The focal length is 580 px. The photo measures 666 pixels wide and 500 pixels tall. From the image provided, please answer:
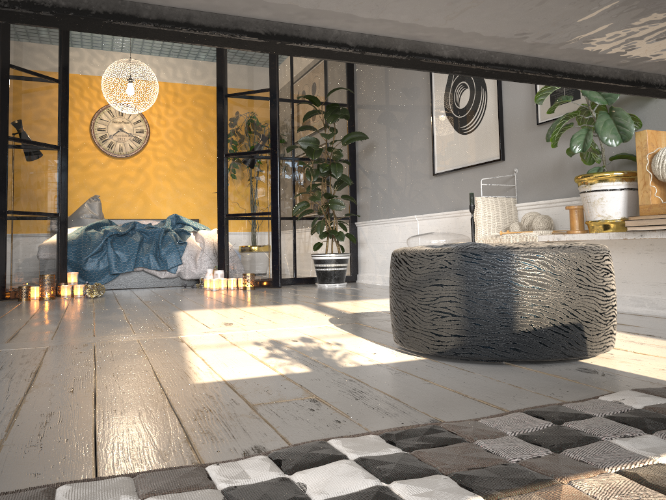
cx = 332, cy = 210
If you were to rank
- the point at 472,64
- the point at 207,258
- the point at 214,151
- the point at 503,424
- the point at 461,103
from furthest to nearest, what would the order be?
the point at 214,151, the point at 207,258, the point at 461,103, the point at 503,424, the point at 472,64

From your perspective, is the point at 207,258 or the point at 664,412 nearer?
the point at 664,412

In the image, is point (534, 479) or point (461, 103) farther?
point (461, 103)

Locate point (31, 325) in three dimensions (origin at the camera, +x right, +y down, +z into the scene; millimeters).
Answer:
(-1471, 558, 2808)

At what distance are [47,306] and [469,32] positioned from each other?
3986 mm

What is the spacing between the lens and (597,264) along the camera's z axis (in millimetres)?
1689

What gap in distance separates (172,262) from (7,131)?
1.80 m

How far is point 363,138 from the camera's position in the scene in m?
5.08

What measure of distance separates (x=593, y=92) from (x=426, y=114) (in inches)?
83.4

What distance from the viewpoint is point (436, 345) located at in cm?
171

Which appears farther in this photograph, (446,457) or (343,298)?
(343,298)

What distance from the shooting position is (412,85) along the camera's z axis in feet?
15.8

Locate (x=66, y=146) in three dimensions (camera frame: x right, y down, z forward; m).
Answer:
(-2.22, -0.54, 4.79)

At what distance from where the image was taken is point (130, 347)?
2080 mm

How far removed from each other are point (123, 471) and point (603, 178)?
2.38 m

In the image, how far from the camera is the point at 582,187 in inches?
107

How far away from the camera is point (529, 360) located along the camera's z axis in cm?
161

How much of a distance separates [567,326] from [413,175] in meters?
3.22

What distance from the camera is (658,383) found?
1401 mm

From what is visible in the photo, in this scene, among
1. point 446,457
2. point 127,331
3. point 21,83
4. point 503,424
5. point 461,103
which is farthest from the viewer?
point 21,83

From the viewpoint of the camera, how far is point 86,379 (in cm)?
157

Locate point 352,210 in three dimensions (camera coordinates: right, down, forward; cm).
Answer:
(19, 0, 578)

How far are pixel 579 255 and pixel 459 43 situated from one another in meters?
1.50
